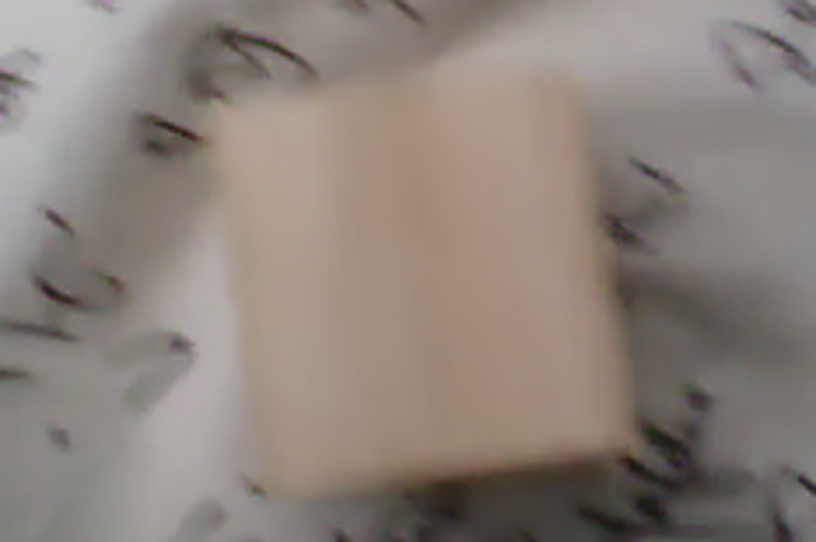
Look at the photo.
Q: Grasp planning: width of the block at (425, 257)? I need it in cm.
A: 5.8 centimetres
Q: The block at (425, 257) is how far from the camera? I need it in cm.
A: 24.3 centimetres
